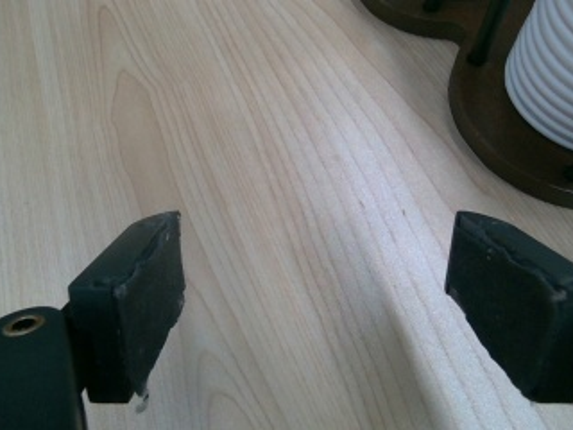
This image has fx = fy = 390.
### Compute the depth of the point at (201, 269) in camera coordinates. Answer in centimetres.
16.2 centimetres.

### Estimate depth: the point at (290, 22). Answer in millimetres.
211 millimetres.

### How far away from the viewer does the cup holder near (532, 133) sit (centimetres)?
15.3 centimetres.

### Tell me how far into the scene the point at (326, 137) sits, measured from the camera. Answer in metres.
0.179 metres.

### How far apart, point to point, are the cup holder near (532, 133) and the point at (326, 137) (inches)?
3.3 inches.

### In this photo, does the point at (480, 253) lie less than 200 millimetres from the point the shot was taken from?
Yes.

